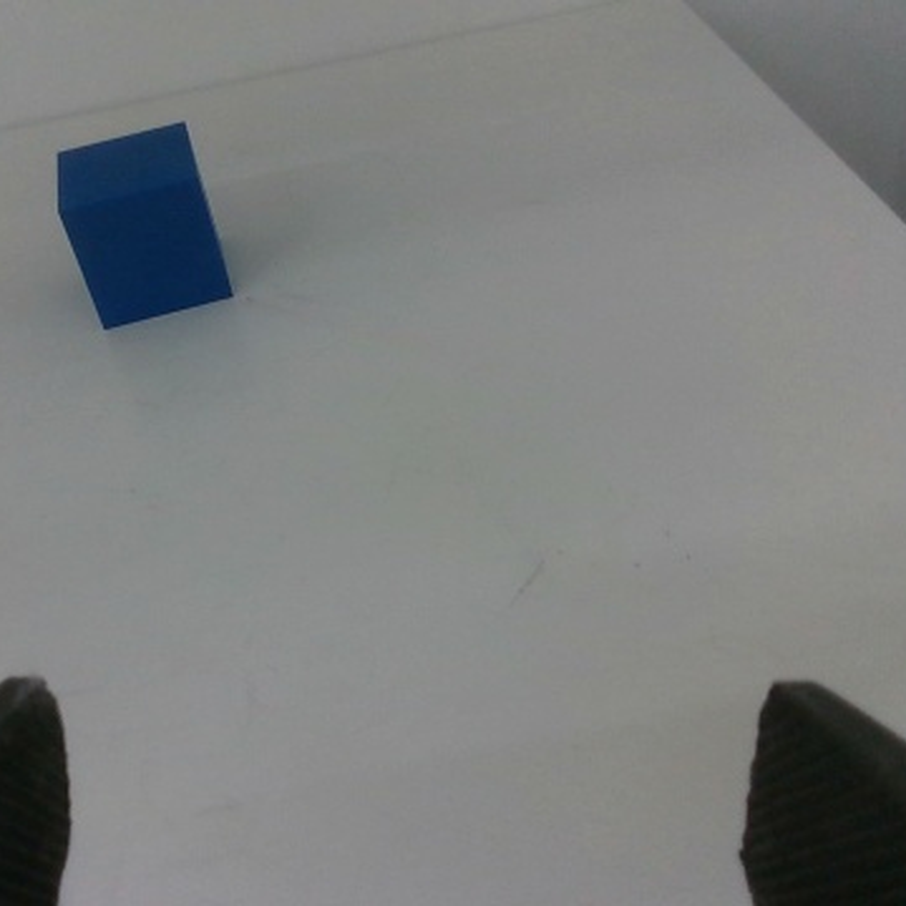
lateral move to align with the blue cube seen at <134, 210>: 3.3 inches left.
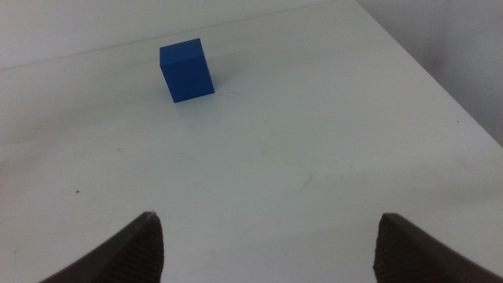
lateral move to align with the blue cube seen at <184, 66>: 3.3 inches left.
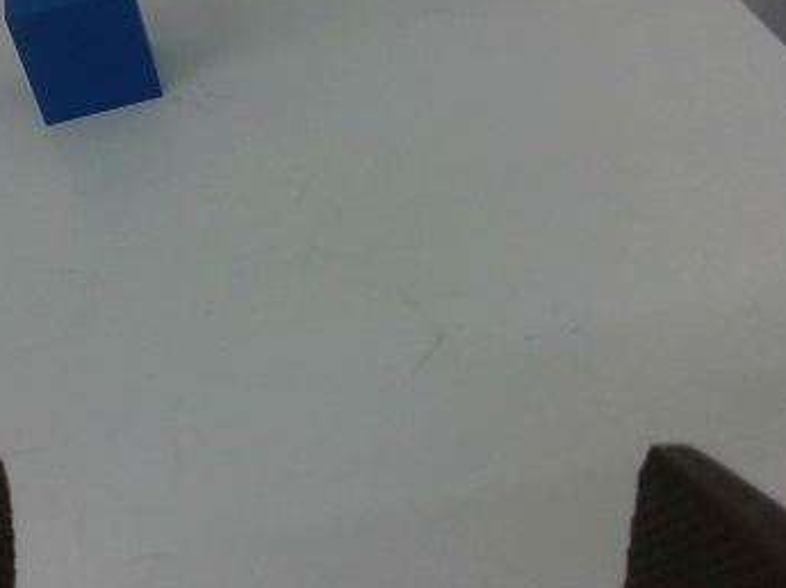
lateral move to align with the blue cube seen at <74, 17>: 3.3 inches left.
